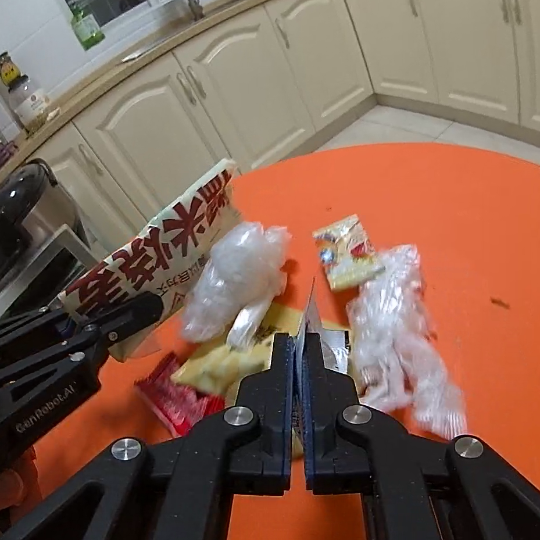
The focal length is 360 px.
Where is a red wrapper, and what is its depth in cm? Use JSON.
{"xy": [174, 398], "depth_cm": 18.9}
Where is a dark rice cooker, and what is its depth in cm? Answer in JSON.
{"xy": [6, 212], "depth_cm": 49.8}
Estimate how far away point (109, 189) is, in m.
1.15
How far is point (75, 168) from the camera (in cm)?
104.1
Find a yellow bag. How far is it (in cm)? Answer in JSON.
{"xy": [226, 363], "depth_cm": 18.0}
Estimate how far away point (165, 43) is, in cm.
103.9
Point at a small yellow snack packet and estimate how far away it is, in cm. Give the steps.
Location: (349, 253)
Endpoints: (322, 265), (371, 243)
Size in pixels = sqrt((371 - 322)**2 + (265 - 243)**2) = 54 px
Real size ~ 3.3 cm
Depth = focal length * real size / size in pixels = 360 * 3.3 / 54 = 22.0 cm
